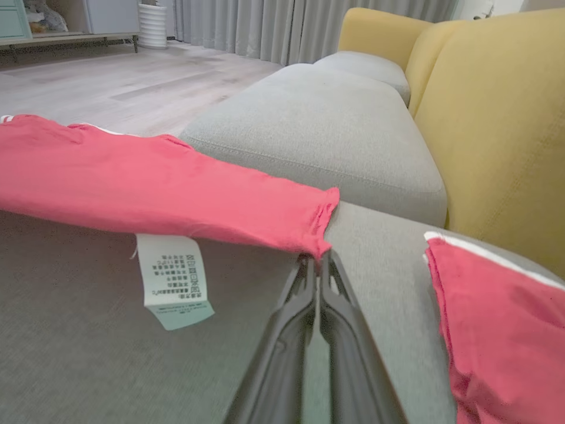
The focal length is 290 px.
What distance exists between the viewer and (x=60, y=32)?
7.380 ft

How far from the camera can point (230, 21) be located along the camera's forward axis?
3.411 m

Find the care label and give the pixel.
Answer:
[173, 280]

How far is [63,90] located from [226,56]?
6.521ft

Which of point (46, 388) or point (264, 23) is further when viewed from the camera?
point (264, 23)

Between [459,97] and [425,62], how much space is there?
82.0cm

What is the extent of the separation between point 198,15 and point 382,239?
4.001 metres

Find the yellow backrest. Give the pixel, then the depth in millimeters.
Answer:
(556, 117), 350 millimeters

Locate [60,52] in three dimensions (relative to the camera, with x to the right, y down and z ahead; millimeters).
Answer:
(-1702, -1229, 2446)

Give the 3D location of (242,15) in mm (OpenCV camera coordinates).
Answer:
(-421, -2132, 3345)

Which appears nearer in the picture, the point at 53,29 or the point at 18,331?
the point at 18,331

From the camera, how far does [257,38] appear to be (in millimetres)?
3408

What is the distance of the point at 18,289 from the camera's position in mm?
192

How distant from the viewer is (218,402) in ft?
0.489

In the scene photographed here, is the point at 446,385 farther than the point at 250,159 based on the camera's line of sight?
No

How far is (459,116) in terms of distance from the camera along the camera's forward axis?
2.223 feet

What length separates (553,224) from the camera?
38.9 cm

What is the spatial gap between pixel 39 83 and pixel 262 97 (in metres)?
1.705

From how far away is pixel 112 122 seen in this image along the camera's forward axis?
1.425 metres

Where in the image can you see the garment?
[113,176]
